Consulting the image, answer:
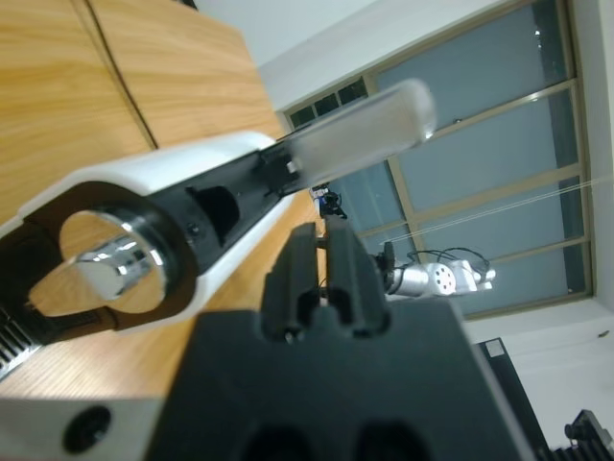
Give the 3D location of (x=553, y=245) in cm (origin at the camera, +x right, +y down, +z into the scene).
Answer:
(220.8, -3.5, 260.4)

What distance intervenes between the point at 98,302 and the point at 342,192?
8.828 ft

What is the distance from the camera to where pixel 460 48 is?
208.9 cm

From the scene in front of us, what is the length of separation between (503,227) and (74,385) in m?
3.10

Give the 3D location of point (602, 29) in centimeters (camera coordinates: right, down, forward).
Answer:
(180.0, -137.1, 164.3)

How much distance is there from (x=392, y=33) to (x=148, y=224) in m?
2.52

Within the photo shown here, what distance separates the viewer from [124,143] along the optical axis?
38.2 cm

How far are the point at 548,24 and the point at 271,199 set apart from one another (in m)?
2.82

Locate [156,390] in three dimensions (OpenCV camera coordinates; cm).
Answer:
(-18.4, 16.6, 33.3)

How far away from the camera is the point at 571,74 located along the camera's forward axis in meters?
2.02

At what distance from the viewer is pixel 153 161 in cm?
16.1

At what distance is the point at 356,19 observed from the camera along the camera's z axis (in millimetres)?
2044

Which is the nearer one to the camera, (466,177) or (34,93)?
(34,93)

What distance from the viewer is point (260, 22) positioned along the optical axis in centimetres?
218.2

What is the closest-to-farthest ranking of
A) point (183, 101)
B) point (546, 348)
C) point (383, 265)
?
point (383, 265) → point (183, 101) → point (546, 348)

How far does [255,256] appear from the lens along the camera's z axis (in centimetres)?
60.9

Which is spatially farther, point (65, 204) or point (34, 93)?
point (34, 93)

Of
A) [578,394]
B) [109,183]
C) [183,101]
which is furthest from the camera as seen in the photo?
[578,394]

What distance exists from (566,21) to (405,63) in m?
1.11

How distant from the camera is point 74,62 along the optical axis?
1.112 feet

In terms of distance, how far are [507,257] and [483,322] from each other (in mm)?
784

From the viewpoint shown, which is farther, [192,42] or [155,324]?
[192,42]

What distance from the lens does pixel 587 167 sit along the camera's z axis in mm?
2255
